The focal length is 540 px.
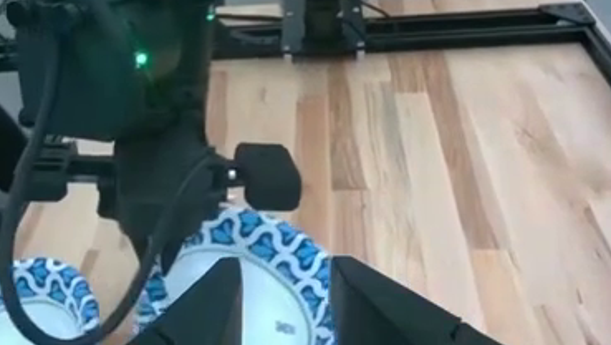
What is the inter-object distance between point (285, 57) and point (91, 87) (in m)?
0.605

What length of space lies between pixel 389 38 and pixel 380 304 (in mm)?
793

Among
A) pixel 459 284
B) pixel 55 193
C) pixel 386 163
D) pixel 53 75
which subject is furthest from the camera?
pixel 386 163

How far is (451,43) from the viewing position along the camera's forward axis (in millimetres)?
831

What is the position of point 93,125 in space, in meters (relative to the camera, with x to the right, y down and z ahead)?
(-0.097, -0.022, 0.236)

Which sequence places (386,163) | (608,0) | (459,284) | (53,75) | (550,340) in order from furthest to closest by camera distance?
(608,0)
(386,163)
(459,284)
(550,340)
(53,75)

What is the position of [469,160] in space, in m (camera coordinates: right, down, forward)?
(0.186, -0.014, 0.652)

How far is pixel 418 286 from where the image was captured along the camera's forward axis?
52.5 centimetres

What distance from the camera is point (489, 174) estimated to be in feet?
2.077

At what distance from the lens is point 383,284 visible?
9.1 cm

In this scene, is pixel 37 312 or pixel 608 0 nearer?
pixel 37 312

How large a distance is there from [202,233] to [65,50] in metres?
0.309

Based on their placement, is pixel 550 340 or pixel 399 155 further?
pixel 399 155

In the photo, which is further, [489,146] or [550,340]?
[489,146]

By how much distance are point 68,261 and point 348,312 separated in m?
0.529

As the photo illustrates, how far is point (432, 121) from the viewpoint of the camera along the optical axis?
0.706 meters

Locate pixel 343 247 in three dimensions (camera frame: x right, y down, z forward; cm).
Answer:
(3.7, 7.7, 55.9)

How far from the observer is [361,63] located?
81.0cm

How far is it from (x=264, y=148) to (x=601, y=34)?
0.636 metres

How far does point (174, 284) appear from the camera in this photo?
1.582 ft

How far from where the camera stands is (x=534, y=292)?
0.519m

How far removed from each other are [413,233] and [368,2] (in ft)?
1.606

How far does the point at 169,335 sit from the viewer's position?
0.227 feet
